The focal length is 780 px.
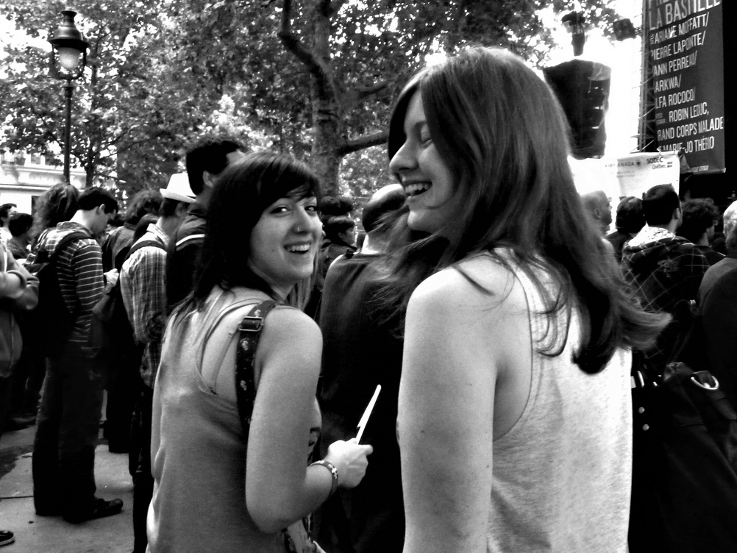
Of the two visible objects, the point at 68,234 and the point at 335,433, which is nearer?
the point at 335,433

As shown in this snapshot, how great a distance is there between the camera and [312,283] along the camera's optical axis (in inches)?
182

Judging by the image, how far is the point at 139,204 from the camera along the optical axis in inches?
274

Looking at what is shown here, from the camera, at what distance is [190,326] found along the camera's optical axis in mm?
1809

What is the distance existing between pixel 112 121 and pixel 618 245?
625 inches

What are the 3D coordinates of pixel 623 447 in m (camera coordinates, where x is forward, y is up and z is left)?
(1.25, -0.28, -0.41)

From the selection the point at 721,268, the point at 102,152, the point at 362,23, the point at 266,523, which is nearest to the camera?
the point at 266,523

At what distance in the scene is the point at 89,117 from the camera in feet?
61.7

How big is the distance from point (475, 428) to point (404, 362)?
0.43 feet

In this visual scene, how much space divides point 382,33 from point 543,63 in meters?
2.88

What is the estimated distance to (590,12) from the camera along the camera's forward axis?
1024cm

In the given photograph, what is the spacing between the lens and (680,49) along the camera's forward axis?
6.49m

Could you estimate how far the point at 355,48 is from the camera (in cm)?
1328

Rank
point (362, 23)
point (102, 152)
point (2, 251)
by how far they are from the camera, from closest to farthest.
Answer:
1. point (2, 251)
2. point (362, 23)
3. point (102, 152)

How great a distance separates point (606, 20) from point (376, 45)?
442 centimetres

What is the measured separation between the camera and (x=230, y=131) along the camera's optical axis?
76.1 ft

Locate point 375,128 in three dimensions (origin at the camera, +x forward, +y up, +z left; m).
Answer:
(16.91, 3.24, -0.16)

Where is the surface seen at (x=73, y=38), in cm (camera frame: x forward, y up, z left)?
(1132, 344, 425)

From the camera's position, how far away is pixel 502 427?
1095mm

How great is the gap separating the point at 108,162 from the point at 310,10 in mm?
10040

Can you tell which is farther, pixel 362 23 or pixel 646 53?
pixel 362 23

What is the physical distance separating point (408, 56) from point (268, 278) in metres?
11.2
